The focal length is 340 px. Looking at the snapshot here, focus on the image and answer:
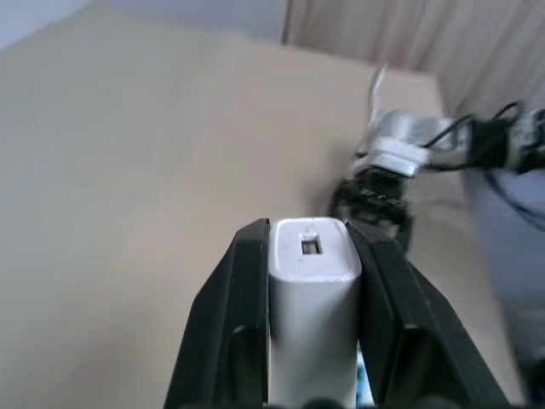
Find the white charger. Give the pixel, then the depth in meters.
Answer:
(312, 294), 0.074 meters

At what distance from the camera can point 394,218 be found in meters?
0.345

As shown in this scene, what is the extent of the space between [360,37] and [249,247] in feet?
3.997

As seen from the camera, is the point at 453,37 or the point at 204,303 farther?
the point at 453,37

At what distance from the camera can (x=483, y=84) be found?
3.678 ft

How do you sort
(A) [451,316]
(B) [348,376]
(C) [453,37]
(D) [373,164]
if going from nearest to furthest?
(A) [451,316] < (B) [348,376] < (D) [373,164] < (C) [453,37]

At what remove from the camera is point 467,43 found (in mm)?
1045

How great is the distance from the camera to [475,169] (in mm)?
389

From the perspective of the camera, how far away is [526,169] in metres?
0.363

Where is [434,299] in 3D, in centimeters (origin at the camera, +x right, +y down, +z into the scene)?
(3.1, 1.8, 6.5)

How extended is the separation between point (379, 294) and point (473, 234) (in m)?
0.402

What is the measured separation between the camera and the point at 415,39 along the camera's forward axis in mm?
1071

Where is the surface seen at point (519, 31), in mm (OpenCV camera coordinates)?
(744, -529, 1002)

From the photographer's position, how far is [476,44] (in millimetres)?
1044

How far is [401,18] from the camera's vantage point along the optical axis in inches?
41.08

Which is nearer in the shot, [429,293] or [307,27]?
[429,293]

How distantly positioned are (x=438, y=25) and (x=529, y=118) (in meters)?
0.863

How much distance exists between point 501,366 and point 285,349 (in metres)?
0.313
